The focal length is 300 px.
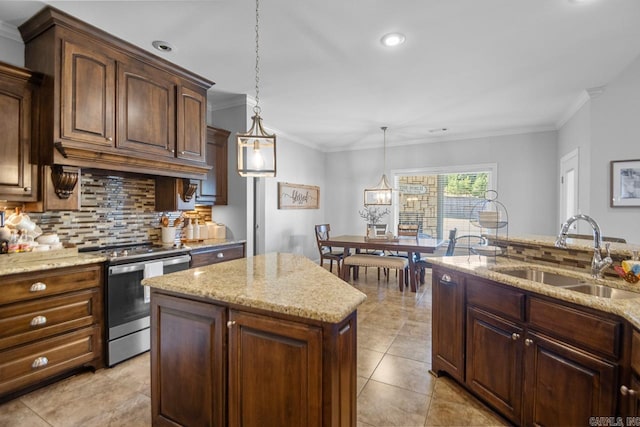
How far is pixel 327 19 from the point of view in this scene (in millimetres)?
2330

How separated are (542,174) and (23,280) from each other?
6.93 m

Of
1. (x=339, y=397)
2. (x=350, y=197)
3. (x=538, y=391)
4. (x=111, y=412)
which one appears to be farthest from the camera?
(x=350, y=197)

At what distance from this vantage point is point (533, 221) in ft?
17.9

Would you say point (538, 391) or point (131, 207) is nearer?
point (538, 391)

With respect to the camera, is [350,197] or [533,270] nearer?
[533,270]

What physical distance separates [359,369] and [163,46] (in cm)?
333

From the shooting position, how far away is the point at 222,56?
115 inches

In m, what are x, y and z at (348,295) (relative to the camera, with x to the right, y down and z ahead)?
(0.13, 0.38, 1.42)

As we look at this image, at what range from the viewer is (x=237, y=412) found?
4.66ft

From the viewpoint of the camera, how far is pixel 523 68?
3.14 metres

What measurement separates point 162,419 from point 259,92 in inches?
134

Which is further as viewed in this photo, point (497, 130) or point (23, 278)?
point (497, 130)

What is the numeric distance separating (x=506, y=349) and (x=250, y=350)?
60.2 inches

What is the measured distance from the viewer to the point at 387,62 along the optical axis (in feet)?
9.91

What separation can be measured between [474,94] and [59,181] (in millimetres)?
4507

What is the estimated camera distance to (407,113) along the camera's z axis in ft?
15.3

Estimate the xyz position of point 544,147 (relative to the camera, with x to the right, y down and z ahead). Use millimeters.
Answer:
(3970, -1167, 5348)

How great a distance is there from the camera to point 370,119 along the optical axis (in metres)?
5.04

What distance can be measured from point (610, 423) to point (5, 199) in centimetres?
390

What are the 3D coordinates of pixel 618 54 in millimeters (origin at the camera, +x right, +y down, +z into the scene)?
(2844, -1515, 2881)

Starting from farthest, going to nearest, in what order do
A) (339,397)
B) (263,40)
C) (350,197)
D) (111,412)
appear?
(350,197)
(263,40)
(111,412)
(339,397)

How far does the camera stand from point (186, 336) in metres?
1.59
